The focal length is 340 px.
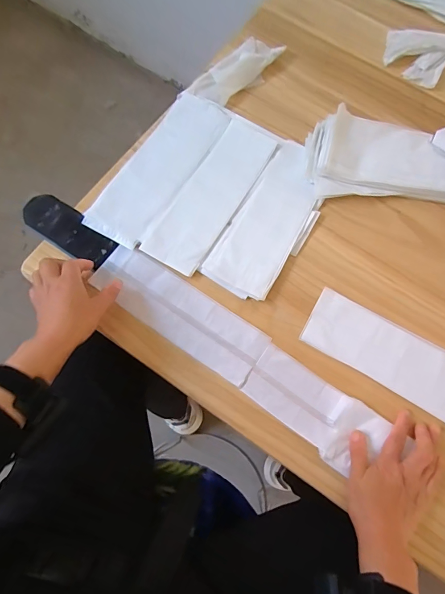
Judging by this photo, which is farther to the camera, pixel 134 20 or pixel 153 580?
pixel 134 20

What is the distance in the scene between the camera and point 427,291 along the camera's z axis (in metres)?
0.488

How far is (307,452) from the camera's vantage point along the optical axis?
397mm

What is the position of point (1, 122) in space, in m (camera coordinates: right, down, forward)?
(-0.756, -0.595, 1.253)

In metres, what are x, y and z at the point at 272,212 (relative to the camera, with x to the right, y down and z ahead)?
(0.072, -0.120, 0.503)

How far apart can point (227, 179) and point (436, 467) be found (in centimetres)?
46.5

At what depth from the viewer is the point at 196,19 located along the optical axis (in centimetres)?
160.3

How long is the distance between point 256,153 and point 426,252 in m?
0.292

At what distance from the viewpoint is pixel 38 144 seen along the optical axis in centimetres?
121.0

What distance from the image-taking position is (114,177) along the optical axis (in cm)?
52.7

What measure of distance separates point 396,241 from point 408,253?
0.025 metres

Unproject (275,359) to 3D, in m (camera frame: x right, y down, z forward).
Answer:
(0.070, 0.082, 0.440)

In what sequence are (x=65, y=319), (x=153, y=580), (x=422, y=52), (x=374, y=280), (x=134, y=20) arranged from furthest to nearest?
(x=134, y=20)
(x=422, y=52)
(x=374, y=280)
(x=65, y=319)
(x=153, y=580)

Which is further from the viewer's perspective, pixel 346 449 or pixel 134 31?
pixel 134 31

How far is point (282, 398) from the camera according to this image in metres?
0.425

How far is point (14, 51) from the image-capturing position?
4.238 ft

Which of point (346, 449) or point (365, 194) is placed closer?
point (346, 449)

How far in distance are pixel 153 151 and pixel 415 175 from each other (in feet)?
1.260

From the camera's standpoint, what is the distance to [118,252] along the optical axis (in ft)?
1.622

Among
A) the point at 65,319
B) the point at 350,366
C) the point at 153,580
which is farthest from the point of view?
the point at 350,366

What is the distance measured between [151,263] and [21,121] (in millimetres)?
1115

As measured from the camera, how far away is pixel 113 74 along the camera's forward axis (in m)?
1.372

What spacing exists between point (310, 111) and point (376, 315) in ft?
1.165
